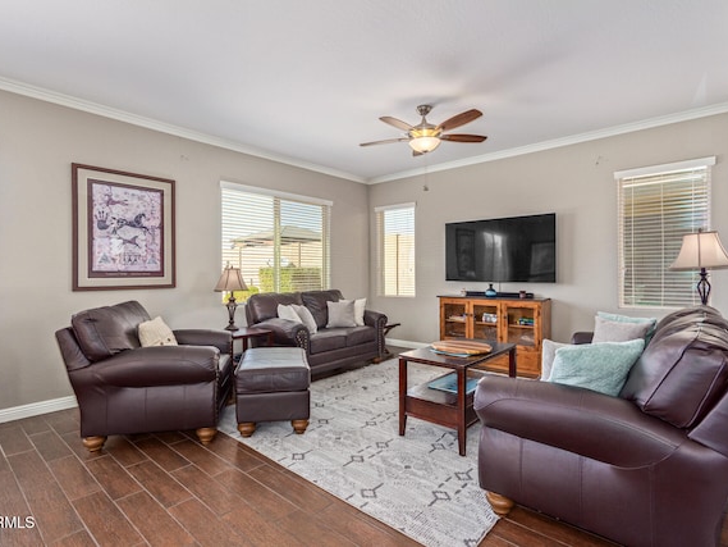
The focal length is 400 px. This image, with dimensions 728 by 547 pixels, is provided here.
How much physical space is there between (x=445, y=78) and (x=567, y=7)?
1008mm

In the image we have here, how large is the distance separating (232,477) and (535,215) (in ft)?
14.3

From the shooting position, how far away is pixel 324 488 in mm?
2238

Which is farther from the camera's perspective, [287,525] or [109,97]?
[109,97]

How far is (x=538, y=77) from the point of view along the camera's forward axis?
3.30 m

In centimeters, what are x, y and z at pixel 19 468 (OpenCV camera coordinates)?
(-214, 121, 243)

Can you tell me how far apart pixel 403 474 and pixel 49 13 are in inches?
139

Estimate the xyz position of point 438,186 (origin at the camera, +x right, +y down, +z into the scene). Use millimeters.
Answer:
(1106, -1301, 6010)

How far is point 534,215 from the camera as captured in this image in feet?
16.4

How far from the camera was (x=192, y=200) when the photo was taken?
14.8 feet

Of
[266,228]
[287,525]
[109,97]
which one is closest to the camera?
[287,525]

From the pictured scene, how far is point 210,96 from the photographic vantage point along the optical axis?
3.57 m

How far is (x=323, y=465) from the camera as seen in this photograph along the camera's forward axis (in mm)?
2499

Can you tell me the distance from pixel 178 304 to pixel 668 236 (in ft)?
17.3

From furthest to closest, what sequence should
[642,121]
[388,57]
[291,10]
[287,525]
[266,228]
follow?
1. [266,228]
2. [642,121]
3. [388,57]
4. [291,10]
5. [287,525]

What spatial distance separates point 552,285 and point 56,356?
5.34 meters

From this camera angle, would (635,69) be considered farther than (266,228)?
No

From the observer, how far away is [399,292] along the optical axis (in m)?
6.53

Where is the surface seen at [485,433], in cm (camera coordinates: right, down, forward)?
(61, 80, 202)

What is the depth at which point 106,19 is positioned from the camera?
246cm

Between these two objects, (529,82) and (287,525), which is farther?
(529,82)

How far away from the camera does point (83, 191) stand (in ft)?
12.0

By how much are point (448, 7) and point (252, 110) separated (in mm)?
2189
